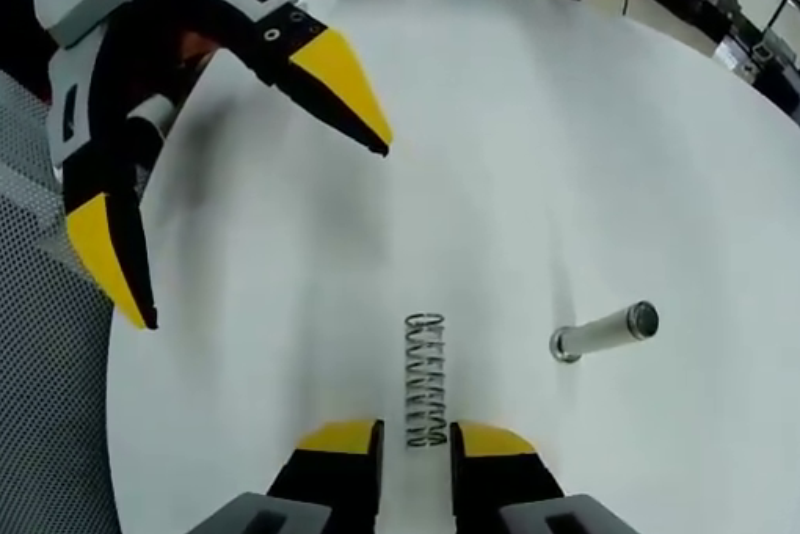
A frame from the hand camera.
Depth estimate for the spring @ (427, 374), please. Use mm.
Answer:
About 131 millimetres from the camera.
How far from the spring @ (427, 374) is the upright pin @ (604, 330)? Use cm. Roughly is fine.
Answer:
Close to 7 centimetres.
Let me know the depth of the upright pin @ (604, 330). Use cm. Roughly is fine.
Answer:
Estimated at 10 centimetres.
